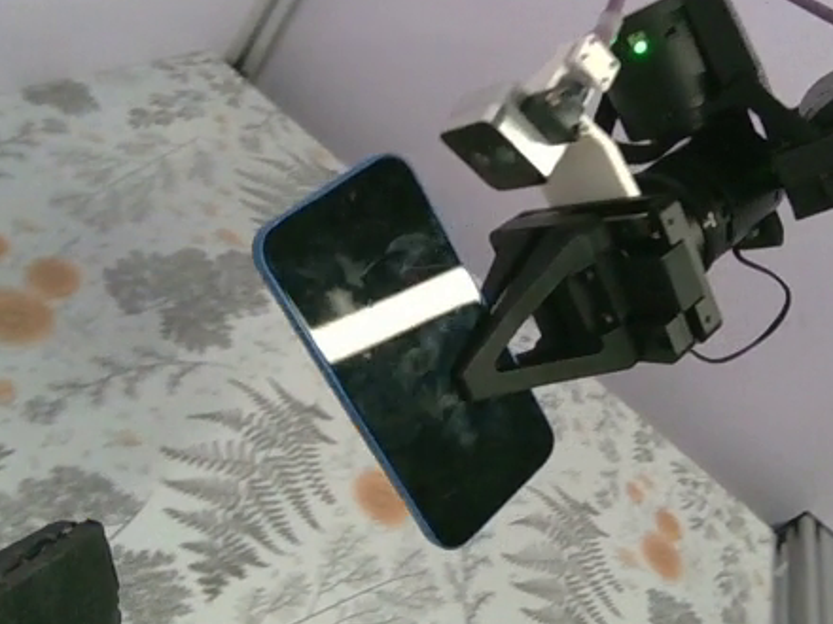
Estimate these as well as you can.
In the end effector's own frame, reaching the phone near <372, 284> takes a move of 4.6 cm to the left, 5.9 cm down and 19.8 cm forward.
